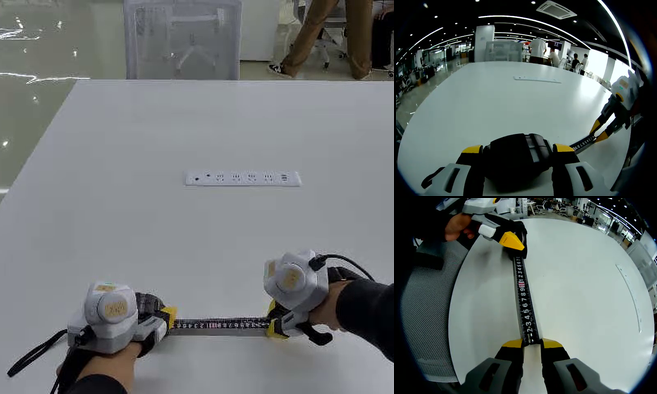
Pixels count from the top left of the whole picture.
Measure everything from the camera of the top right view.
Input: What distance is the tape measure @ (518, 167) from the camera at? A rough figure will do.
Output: 6 cm
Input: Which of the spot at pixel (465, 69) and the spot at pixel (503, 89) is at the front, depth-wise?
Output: the spot at pixel (503, 89)
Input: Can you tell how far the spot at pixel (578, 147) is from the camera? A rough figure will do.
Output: 15 cm
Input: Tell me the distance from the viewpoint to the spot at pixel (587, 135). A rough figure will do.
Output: 18 cm
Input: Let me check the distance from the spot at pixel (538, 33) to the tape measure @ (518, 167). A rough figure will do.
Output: 700 cm
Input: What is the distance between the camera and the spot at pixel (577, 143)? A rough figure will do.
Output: 16 cm
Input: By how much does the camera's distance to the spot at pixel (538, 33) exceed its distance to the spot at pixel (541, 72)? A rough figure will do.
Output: 402 cm
